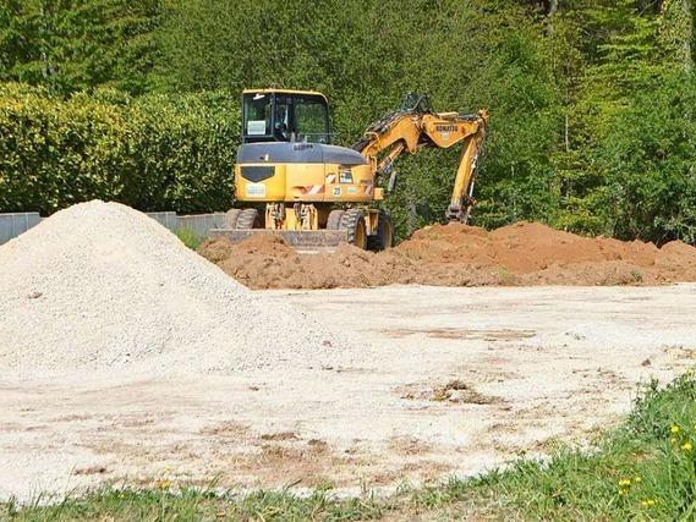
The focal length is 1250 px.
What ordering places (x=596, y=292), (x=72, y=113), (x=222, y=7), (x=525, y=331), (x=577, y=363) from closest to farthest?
(x=577, y=363) → (x=525, y=331) → (x=596, y=292) → (x=72, y=113) → (x=222, y=7)

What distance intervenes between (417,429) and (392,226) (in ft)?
53.4

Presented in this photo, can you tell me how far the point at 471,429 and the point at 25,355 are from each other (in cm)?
473

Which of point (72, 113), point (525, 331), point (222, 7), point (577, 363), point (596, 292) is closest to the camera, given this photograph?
point (577, 363)

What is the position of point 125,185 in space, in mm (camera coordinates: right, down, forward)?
(-4363, -1486, 24539)

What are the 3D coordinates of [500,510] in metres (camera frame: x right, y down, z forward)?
(0.76, 1.25, 6.26)

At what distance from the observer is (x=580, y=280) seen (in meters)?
20.4

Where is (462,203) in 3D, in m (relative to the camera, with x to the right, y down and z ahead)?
(2.45, -1.22, 26.67)

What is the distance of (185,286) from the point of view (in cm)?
1261

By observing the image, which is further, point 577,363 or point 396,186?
point 396,186

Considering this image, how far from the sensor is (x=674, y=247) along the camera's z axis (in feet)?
74.6

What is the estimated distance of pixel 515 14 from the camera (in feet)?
135

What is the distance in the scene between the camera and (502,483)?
6.65 m

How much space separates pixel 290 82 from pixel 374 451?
24665 mm

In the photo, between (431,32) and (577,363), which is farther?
(431,32)

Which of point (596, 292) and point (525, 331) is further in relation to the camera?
point (596, 292)

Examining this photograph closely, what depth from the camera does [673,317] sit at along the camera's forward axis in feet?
50.4

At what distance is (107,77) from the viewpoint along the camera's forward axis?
35.0 m

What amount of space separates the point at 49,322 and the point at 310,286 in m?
8.02

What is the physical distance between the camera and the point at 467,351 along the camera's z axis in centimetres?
1230

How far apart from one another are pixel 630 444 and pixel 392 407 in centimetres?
242

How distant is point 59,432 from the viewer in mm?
8341

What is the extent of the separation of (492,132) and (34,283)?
23989mm
